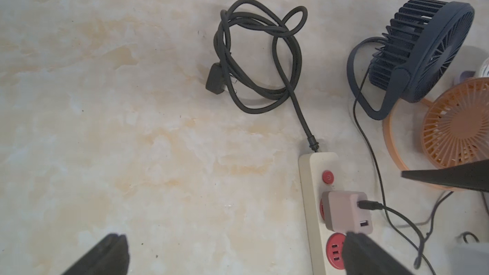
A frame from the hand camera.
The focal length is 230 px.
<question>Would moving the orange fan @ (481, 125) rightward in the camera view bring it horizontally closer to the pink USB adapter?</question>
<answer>No</answer>
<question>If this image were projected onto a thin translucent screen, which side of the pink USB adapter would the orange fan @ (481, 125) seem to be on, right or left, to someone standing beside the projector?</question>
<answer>Right</answer>
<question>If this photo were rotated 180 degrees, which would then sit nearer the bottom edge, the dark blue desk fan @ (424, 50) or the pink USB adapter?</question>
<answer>The dark blue desk fan</answer>
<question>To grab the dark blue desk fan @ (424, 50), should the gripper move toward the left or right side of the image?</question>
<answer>Right</answer>
